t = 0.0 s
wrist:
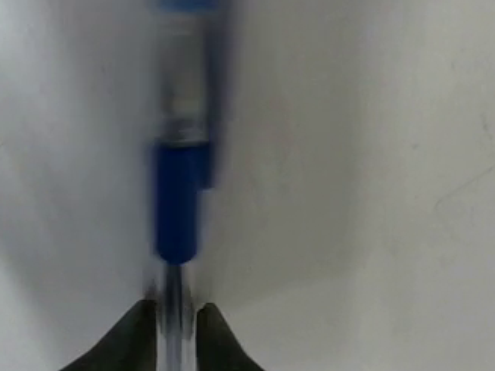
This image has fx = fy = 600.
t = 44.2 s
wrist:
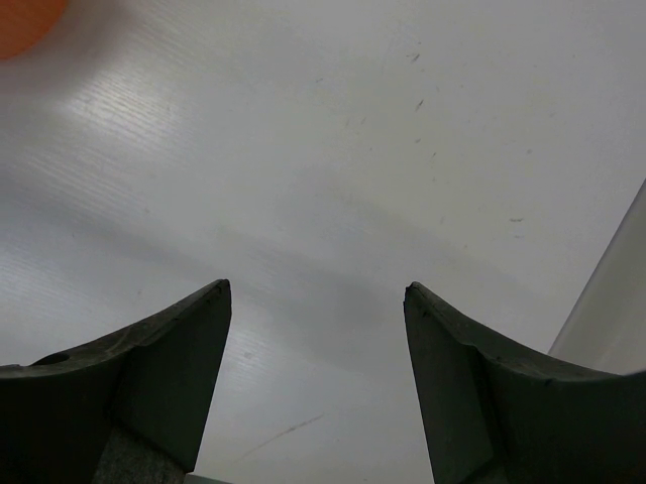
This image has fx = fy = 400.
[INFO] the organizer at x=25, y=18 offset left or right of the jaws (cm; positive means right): -15.7
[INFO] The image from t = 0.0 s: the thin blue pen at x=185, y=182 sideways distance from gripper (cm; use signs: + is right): 0.3
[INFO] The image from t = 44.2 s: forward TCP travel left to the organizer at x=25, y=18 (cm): 14.0
